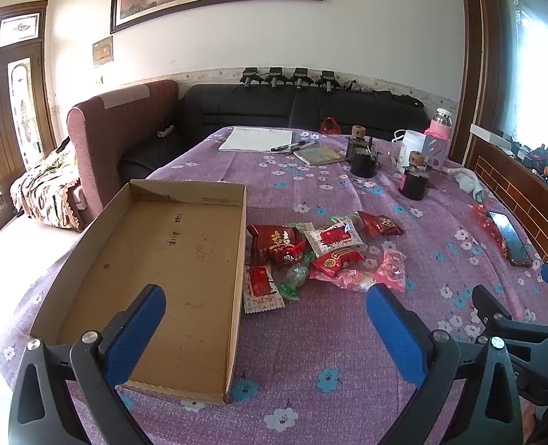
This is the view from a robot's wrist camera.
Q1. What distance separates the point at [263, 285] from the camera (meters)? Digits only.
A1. 0.247

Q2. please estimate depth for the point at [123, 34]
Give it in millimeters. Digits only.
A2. 1344

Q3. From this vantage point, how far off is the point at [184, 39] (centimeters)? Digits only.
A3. 140.8

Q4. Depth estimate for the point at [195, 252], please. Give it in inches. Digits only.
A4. 11.3

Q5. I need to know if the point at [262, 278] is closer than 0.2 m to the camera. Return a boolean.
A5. False

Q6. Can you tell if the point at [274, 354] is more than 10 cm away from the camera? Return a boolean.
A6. True

